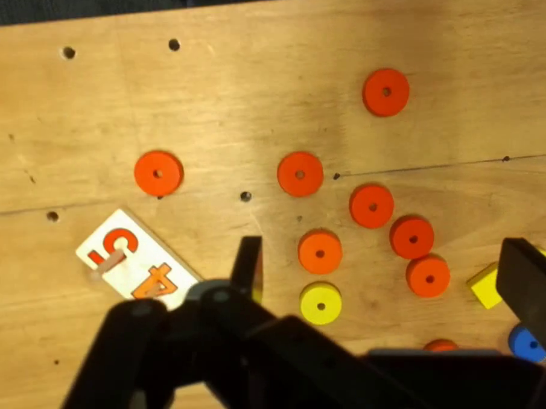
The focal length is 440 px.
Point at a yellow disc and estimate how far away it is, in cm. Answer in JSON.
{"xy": [321, 304], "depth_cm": 38.8}
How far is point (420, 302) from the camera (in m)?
0.396
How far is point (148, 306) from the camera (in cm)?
10.7
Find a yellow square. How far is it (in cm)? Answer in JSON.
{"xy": [484, 286], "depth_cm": 38.3}
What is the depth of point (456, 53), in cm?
35.2
